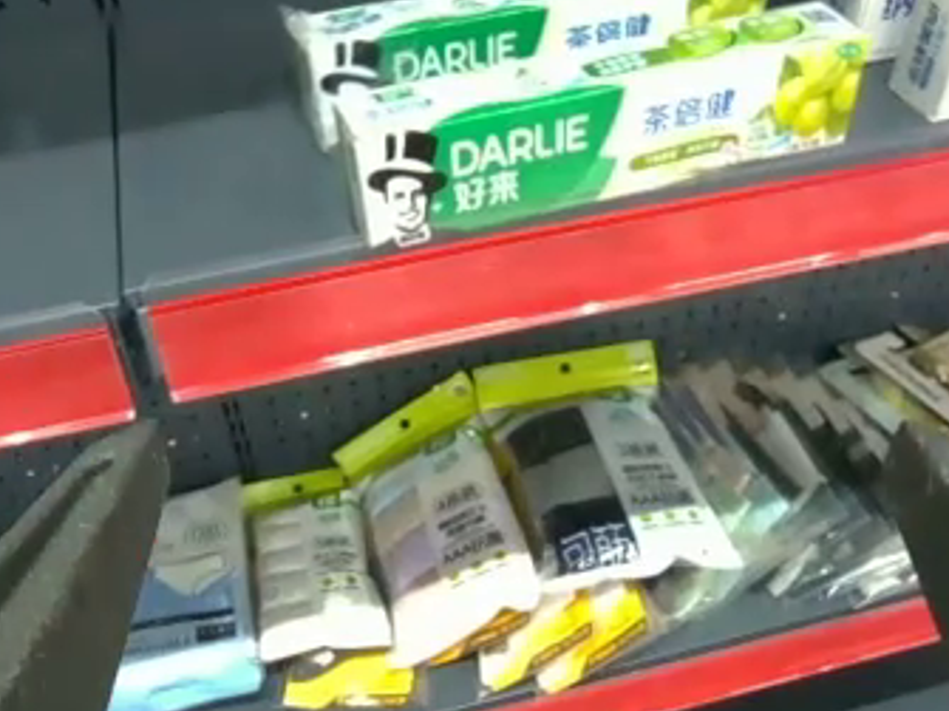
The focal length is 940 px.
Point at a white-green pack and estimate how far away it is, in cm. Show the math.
Pixel: (499, 145)
Endpoints: (599, 60), (625, 193)
Span in pixels = √((625 − 599)² + (193 − 60)²) = 136 px
Actual span ≈ 5.4 cm
Distance = focal length × actual span ÷ span in pixels = 940 × 5.4 ÷ 136 = 37.3 cm
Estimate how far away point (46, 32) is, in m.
0.560
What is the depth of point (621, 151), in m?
0.385
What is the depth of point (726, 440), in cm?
77.8
